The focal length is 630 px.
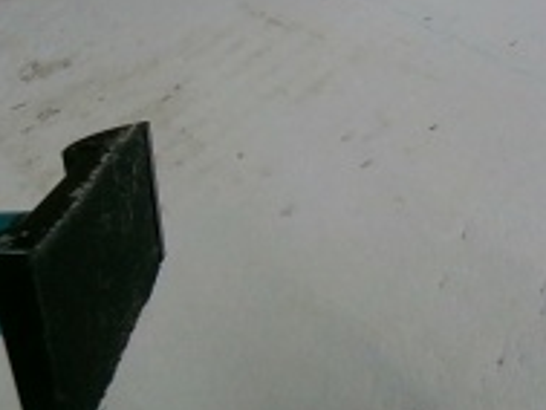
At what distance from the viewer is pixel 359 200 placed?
0.203 metres

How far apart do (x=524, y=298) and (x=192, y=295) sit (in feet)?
0.316

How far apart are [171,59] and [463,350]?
16.8cm

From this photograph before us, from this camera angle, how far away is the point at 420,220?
0.640 ft

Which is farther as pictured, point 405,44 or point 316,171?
point 405,44

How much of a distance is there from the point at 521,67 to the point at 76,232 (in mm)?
202

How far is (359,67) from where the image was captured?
9.69 inches

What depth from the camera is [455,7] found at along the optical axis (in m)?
0.265

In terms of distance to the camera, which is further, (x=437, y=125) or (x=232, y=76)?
(x=232, y=76)

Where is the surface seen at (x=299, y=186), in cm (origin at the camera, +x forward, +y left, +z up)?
(21.1, -0.9, 0.6)

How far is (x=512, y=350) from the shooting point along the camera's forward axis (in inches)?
6.45

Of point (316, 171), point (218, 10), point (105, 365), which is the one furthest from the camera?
point (218, 10)

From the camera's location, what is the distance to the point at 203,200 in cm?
21.2

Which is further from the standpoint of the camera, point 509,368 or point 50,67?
point 50,67

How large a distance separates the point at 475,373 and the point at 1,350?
131 millimetres

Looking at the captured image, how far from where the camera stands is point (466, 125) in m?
0.219

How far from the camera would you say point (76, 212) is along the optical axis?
0.086m

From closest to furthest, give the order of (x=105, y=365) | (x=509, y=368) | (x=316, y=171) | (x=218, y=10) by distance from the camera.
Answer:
(x=105, y=365), (x=509, y=368), (x=316, y=171), (x=218, y=10)

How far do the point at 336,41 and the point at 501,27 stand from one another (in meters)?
0.069

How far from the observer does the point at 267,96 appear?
241 mm

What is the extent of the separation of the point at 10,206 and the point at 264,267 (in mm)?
92

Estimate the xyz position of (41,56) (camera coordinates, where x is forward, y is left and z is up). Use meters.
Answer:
(0.275, 0.098, 0.064)

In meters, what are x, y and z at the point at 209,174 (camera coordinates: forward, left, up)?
(0.219, 0.021, 0.011)
